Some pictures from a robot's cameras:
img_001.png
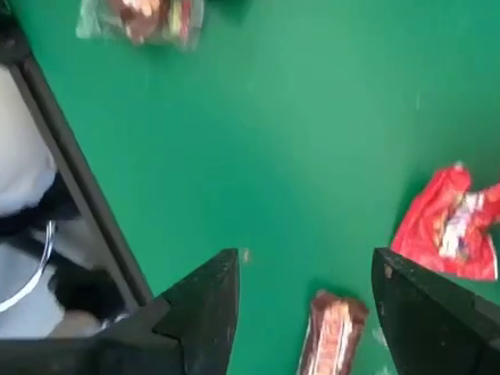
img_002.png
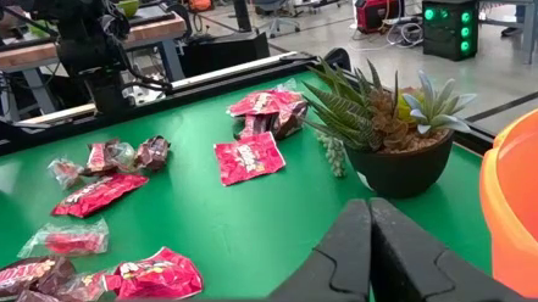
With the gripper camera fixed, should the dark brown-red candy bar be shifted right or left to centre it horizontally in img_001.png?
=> Left
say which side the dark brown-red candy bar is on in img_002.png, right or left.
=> Left
